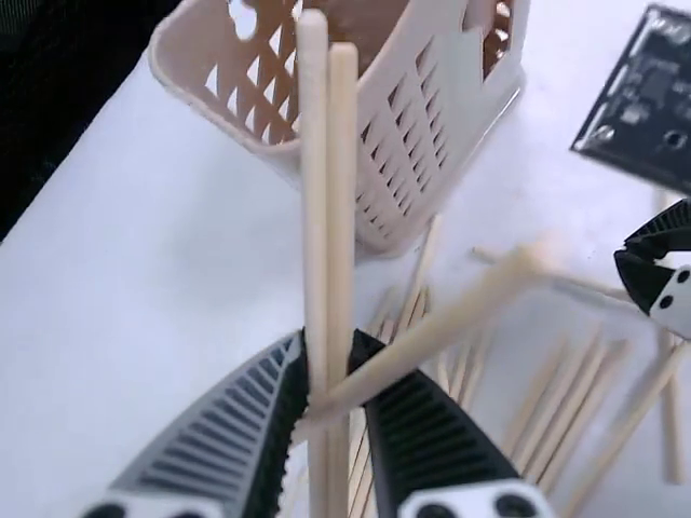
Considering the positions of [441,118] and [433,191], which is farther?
[433,191]

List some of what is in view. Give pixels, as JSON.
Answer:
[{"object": "held chopsticks", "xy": [326, 216]}]

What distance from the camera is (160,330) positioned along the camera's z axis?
333 millimetres

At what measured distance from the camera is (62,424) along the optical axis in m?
0.34

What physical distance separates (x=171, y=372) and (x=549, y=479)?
23.5cm

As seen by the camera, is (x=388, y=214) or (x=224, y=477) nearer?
(x=224, y=477)

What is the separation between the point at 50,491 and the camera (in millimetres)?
335

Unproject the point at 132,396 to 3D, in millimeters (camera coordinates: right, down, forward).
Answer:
(-144, 92, 330)

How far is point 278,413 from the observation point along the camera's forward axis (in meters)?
0.10

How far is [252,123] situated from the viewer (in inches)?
9.04

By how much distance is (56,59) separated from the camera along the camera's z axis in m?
0.60

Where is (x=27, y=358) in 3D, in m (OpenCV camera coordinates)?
(-0.236, 0.073, 0.363)

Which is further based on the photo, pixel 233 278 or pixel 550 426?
pixel 233 278

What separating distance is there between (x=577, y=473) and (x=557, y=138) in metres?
0.18

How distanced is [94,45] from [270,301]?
512 millimetres

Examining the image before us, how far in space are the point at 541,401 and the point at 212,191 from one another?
0.809 feet

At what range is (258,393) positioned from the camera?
103 millimetres

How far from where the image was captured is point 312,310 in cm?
11.9
